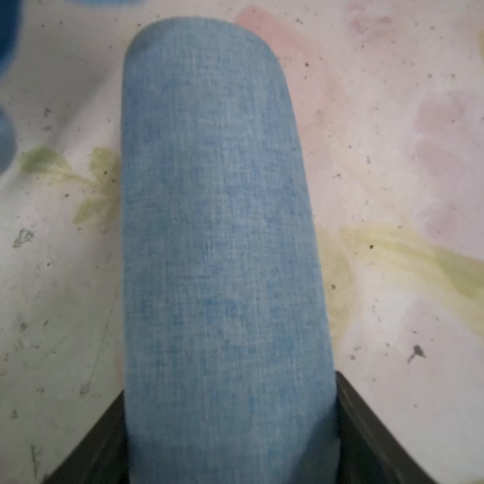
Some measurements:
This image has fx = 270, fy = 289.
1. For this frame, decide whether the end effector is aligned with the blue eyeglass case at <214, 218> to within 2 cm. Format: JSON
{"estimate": false}
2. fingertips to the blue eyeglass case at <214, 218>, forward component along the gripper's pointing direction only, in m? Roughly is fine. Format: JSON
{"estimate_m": 0.01}
